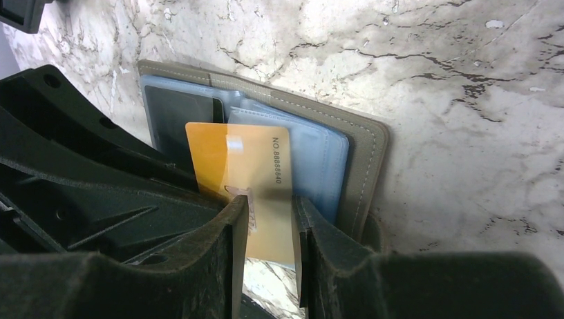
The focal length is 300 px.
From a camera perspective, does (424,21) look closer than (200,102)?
Yes

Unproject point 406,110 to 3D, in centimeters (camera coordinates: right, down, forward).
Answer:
(4.4, -1.7, 10.5)

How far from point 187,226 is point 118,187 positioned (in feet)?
0.131

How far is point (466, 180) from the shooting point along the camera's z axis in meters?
0.099

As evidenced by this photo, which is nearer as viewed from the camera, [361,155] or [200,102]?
[361,155]

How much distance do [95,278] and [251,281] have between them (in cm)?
21.7

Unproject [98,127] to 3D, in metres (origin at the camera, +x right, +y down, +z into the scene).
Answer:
(-0.097, -0.017, 0.159)

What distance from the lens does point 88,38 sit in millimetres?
279

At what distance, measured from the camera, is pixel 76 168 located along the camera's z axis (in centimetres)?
13.6

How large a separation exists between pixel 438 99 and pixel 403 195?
4.0 centimetres

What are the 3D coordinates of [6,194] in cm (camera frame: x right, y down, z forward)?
(-12.0, 1.5, 13.0)

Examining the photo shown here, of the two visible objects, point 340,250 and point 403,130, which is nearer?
point 340,250

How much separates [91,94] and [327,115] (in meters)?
0.318

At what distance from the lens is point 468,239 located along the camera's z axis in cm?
10.6

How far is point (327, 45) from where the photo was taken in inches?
4.58

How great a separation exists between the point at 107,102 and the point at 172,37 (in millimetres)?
166

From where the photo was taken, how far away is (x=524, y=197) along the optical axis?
0.293 ft

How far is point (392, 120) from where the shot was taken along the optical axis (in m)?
0.109

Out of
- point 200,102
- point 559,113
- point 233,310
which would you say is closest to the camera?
point 559,113

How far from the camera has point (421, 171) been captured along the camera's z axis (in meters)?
0.109

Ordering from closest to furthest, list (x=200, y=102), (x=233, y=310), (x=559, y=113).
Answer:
1. (x=559, y=113)
2. (x=233, y=310)
3. (x=200, y=102)

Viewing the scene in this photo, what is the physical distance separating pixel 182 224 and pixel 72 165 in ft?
0.189

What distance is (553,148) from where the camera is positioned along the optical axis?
0.081 metres
